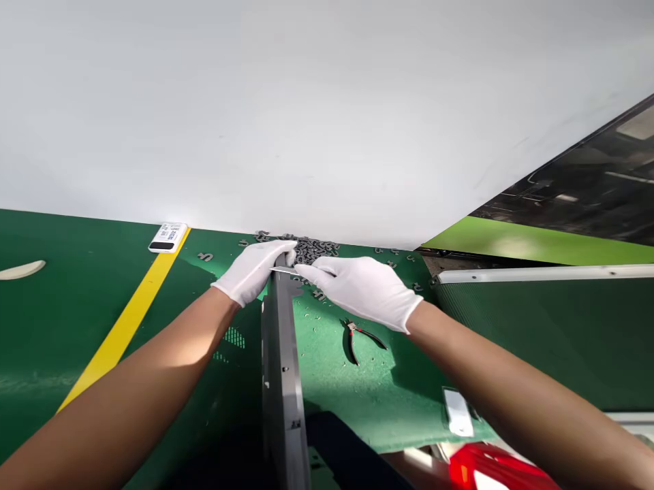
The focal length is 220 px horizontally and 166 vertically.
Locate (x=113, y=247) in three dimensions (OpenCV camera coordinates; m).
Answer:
(-0.637, 0.011, 0.611)

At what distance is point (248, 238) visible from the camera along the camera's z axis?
75.5 cm

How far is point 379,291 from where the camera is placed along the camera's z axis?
23.1 centimetres

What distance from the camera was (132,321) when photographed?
0.49 meters

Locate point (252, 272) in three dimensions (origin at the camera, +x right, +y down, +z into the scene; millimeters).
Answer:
(-96, 47, 272)

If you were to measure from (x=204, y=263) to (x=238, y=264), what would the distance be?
0.44 m

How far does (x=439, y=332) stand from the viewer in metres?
0.21

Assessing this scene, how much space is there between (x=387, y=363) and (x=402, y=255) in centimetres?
51.9

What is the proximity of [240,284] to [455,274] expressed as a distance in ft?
2.40

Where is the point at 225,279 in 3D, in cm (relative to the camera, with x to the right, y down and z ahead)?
(-13.0, 5.9, 27.0)

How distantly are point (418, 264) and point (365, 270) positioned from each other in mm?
758

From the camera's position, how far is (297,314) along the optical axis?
2.048 ft

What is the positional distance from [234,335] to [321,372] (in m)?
0.25

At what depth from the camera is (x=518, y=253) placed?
1.62m

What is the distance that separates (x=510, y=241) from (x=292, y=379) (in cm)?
180.9

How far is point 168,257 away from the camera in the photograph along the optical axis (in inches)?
24.27

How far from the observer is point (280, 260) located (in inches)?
11.66

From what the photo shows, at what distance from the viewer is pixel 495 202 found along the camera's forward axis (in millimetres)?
1393
